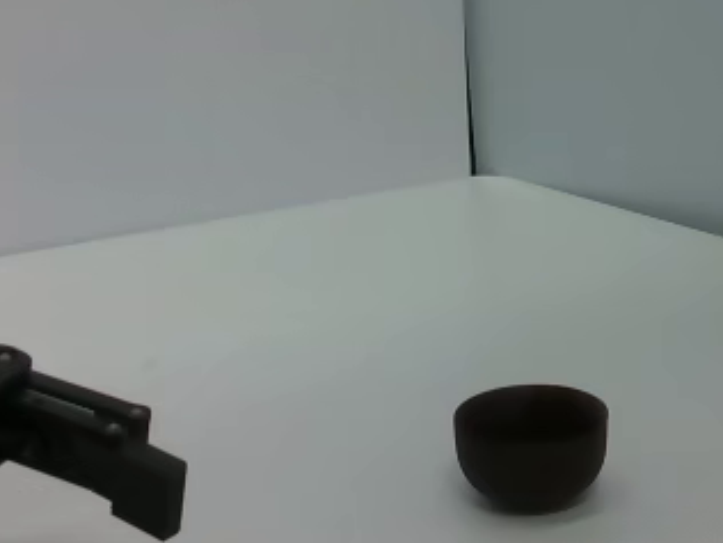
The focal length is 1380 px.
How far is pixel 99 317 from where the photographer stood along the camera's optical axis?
0.694 m

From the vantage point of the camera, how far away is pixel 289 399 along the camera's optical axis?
56.7 centimetres

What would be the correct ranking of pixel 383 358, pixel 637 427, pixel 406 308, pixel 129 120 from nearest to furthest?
pixel 637 427 → pixel 383 358 → pixel 406 308 → pixel 129 120

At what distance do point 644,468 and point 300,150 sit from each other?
45.7 centimetres

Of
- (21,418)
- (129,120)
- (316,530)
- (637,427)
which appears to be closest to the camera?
(21,418)

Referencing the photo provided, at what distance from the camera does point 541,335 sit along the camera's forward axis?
0.620 metres

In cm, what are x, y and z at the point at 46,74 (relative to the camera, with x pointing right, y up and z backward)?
(-17.9, 11.3, -80.4)

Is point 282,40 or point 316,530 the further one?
point 282,40

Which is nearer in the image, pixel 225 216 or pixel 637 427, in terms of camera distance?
pixel 637 427

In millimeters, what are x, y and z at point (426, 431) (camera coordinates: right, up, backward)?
(25, -60, -525)

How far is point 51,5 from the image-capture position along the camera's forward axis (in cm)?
79.5

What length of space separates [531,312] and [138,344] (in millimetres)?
182

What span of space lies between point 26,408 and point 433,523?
0.457ft

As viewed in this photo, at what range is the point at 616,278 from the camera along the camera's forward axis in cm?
69.6

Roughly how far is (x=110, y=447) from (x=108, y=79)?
48.2 centimetres

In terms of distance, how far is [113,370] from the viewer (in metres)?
0.620

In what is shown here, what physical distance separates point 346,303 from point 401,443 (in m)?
0.177

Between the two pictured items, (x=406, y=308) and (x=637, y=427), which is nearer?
(x=637, y=427)

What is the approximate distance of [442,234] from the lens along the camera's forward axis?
0.802 m

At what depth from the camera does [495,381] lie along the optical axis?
57.0 cm

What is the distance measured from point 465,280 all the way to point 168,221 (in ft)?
0.752

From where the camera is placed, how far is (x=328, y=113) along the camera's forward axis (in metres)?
0.894

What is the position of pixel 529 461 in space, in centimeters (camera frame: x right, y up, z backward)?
(5.3, -6.0, -43.8)
